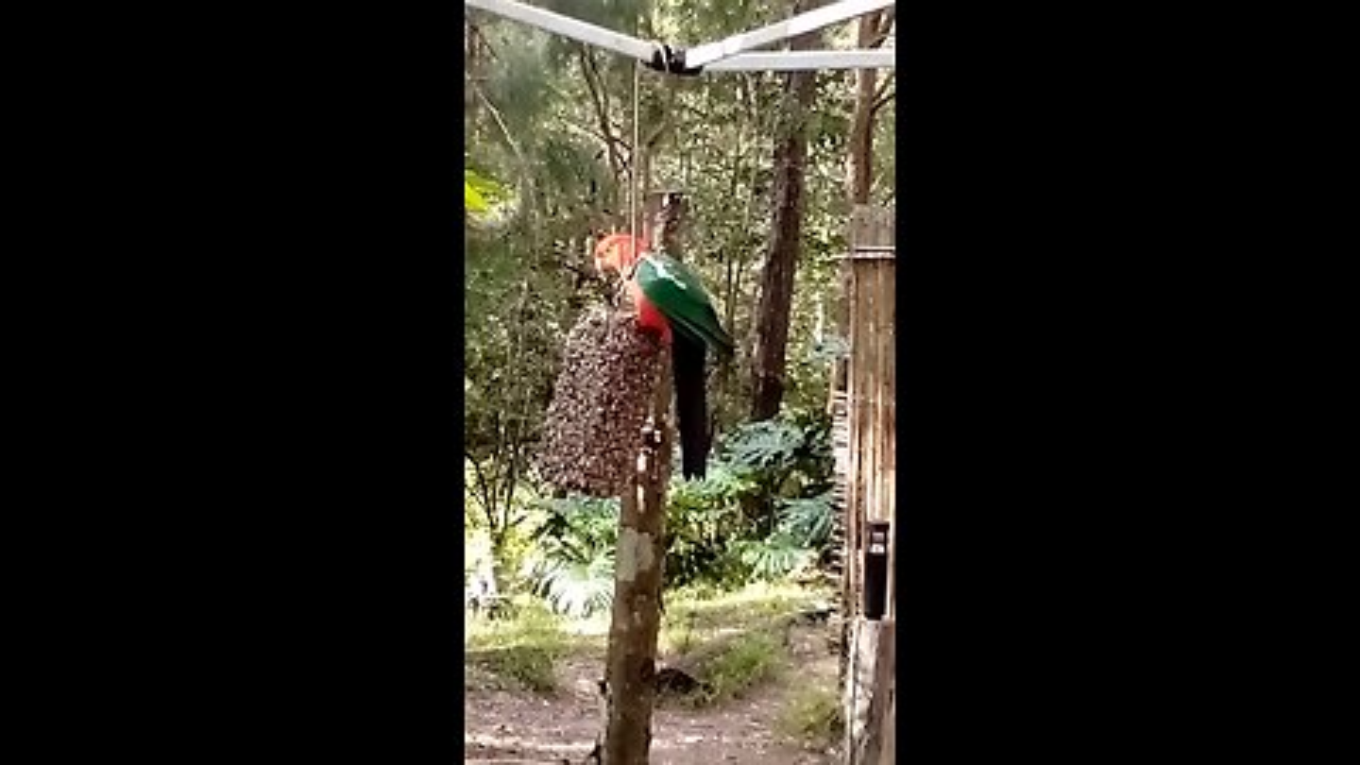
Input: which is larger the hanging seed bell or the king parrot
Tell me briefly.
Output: The king parrot, in real size.
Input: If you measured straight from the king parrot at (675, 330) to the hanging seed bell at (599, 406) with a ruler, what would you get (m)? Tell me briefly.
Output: It comes to 0.17 m.
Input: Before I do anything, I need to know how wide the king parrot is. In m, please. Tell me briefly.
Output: Best guess: 0.11 m.
